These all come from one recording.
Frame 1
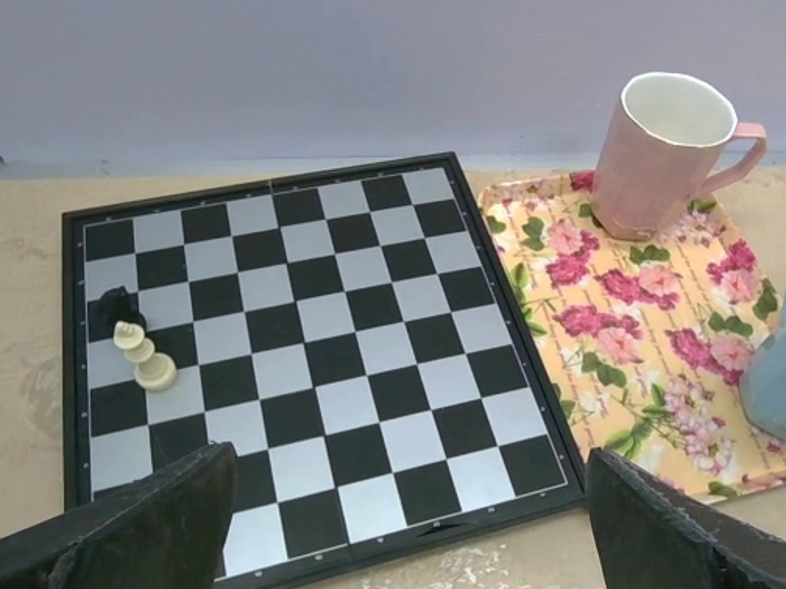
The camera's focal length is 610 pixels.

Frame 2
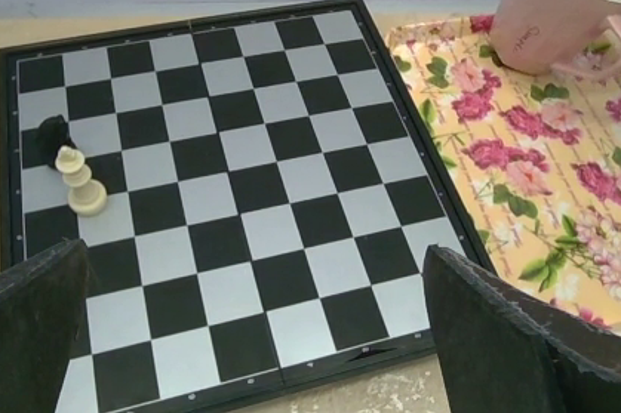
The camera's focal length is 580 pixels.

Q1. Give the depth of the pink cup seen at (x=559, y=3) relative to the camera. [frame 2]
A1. Estimated at 42.7 cm.

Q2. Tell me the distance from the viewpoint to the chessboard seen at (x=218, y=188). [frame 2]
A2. 40.9 cm.

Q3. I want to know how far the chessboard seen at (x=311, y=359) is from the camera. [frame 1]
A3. The camera is 41.8 cm from the chessboard seen at (x=311, y=359).

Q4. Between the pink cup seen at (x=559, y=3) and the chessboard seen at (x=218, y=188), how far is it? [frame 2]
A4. My estimate is 28.7 cm.

